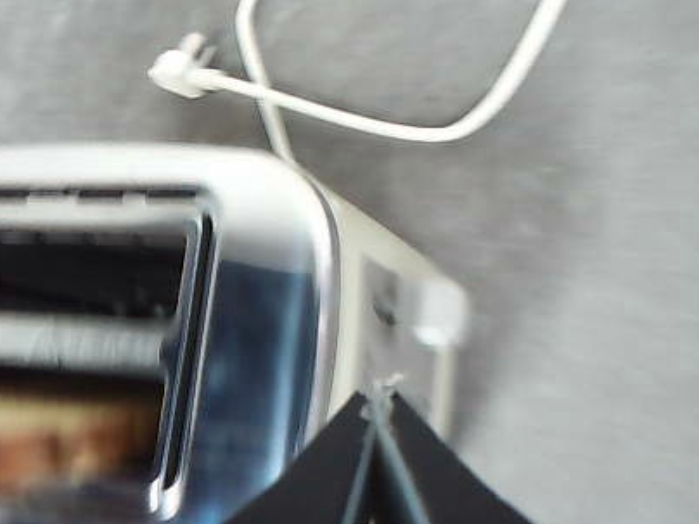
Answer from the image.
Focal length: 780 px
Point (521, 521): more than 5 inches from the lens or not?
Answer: No
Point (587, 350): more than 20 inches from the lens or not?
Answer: No
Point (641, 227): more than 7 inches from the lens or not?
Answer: Yes
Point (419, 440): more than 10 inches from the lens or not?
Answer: No
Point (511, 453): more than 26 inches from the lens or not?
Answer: No
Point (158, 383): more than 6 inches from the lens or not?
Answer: Yes
